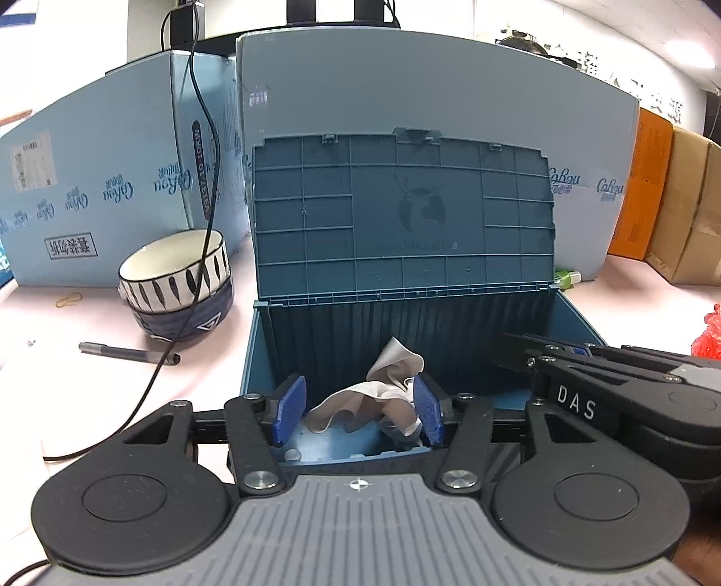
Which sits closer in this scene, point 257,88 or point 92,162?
point 257,88

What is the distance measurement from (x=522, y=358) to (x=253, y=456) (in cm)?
13.5

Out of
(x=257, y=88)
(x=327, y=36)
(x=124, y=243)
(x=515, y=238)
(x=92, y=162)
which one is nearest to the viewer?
(x=515, y=238)

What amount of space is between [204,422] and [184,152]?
0.31 meters

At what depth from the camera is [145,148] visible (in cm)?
27.8

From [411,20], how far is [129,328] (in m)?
4.19

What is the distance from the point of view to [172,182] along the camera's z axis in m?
0.30

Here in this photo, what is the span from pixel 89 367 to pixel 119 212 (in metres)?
0.19

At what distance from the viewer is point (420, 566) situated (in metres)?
0.04

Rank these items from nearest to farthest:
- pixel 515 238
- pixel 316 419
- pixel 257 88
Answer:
pixel 316 419 → pixel 515 238 → pixel 257 88

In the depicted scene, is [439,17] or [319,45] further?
[439,17]

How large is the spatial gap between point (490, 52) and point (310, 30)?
173mm

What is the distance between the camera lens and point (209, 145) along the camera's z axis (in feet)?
1.10

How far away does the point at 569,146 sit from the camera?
0.30 metres

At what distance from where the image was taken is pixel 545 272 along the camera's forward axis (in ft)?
0.72

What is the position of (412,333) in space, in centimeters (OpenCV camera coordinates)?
(3.6, 2.1, 22.5)

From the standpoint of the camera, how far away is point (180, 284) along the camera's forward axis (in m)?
0.26

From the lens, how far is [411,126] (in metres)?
0.29

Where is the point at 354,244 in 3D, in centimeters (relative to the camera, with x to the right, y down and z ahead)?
(-0.3, -3.5, 20.2)

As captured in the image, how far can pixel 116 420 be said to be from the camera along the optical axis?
21.8cm

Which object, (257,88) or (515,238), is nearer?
(515,238)

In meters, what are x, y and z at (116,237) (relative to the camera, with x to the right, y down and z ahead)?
(-0.307, -0.082, 0.342)

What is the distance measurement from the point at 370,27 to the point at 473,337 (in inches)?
11.33
